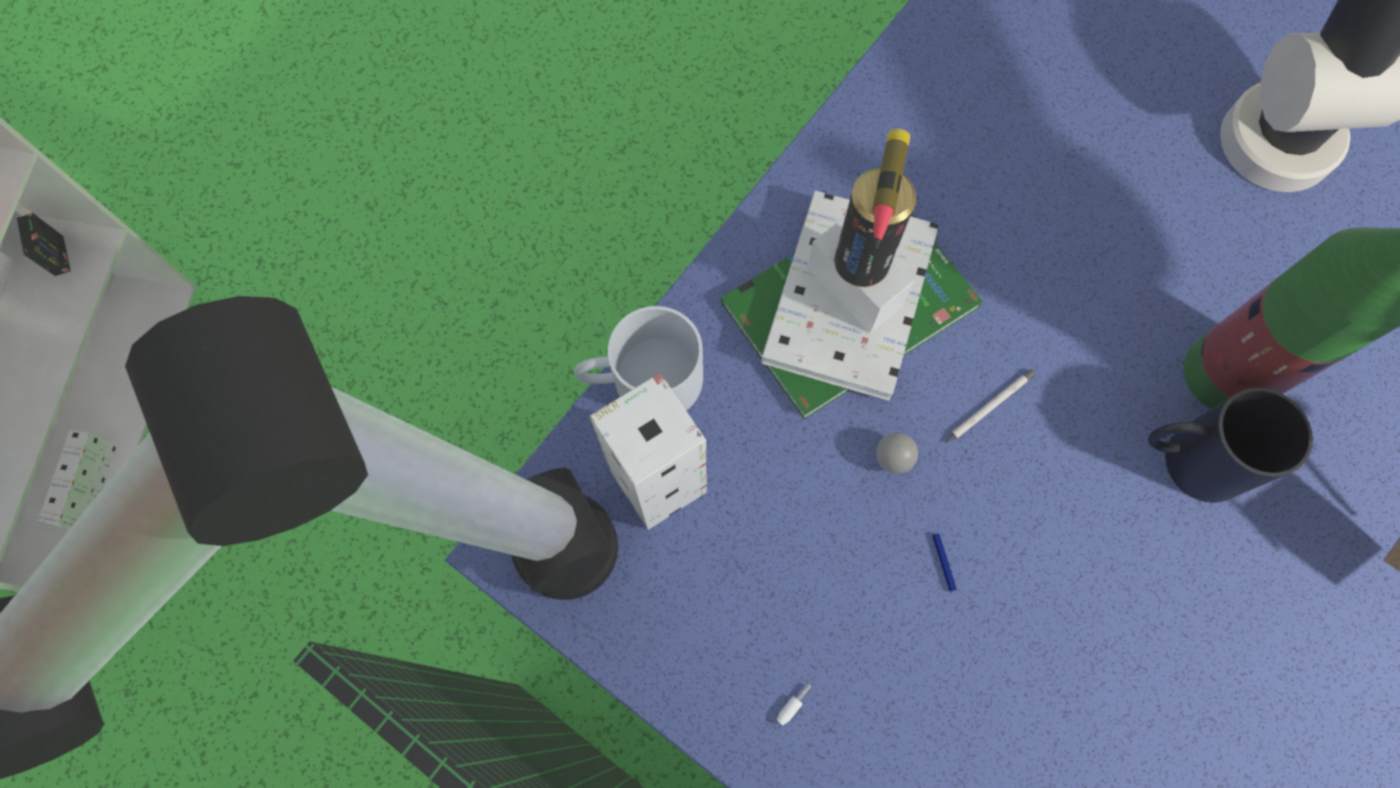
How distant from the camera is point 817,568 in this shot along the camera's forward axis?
968 millimetres

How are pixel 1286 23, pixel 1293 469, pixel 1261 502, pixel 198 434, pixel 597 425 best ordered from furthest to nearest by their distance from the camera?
pixel 1286 23, pixel 1261 502, pixel 1293 469, pixel 597 425, pixel 198 434

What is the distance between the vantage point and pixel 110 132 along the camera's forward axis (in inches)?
83.25

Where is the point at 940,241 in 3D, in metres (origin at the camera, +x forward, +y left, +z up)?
(1.073, -0.255, 0.161)

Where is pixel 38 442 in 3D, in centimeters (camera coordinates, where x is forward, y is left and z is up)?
(164.1, 107.1, -7.9)

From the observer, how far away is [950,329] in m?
1.042

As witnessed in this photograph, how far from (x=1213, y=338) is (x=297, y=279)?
5.457 feet

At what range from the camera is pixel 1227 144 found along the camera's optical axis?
109.1 cm

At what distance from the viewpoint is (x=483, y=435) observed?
74.99 inches

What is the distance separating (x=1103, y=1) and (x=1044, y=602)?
69.5 cm

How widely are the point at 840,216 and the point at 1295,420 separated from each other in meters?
0.461

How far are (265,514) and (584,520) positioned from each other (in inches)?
17.25

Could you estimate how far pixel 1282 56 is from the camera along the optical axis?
1.001 m

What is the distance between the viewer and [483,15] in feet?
7.211

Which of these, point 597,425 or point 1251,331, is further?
point 1251,331

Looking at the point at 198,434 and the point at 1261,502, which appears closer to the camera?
the point at 198,434

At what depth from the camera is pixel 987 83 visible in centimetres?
113.3
